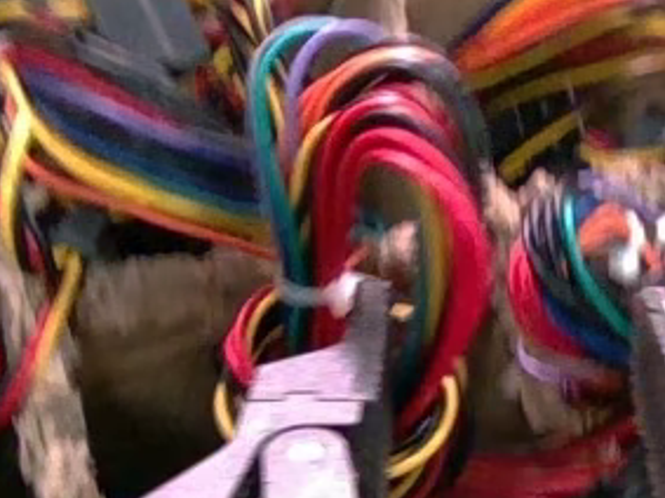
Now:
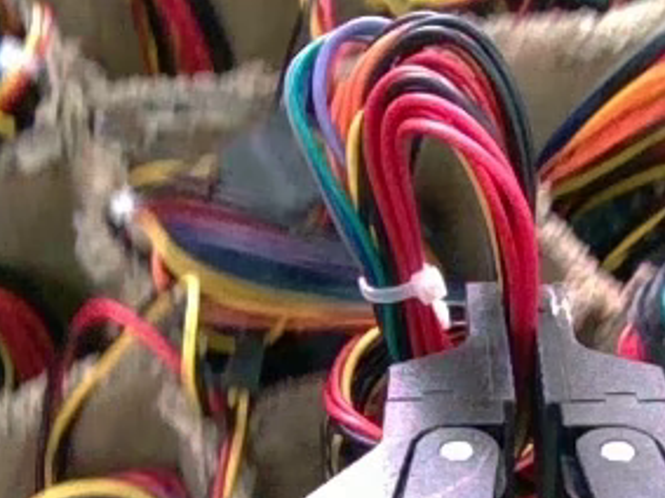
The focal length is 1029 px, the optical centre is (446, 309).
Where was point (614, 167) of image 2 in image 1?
[526, 68]
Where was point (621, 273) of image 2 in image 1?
[518, 181]
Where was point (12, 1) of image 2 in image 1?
out of view
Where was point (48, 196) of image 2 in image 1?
out of view
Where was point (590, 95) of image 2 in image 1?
out of view
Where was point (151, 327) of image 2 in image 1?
out of view
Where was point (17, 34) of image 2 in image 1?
out of view
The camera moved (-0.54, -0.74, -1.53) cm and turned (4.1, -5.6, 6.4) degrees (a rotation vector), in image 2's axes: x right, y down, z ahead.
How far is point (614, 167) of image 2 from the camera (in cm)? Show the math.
Match in image 1: (526, 68)
Lens distortion: small
Corrected for the turn = (526, 68) rotated by (-4.1, 5.6, -6.4) degrees = (603, 129)
Shift in y = 129 - 167 = -38 px
Pixels from centre = 129 - 309 = -180 px
Depth = (focal length · move down - pixels from centre · move ahead) / shift = (1029 · (-0.74) - (-180) · (-1.53)) / (-38) = (-761.46 - 275.4) / (-38) = -1036.86 / (-38) = 27.3 cm
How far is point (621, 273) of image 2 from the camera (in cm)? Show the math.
Match in image 1: (518, 181)
Lens distortion: small
Corrected for the turn = (518, 181) rotated by (-4.1, 5.6, -6.4) degrees = (608, 241)
Shift in y = 241 - 273 = -32 px
Pixels from centre = 241 - 309 = -68 px
Depth = (focal length · move down - pixels from centre · move ahead) / shift = (1029 · (-0.74) - (-68) · (-1.53)) / (-32) = (-761.46 - 104.04) / (-32) = -865.5 / (-32) = 27.0 cm
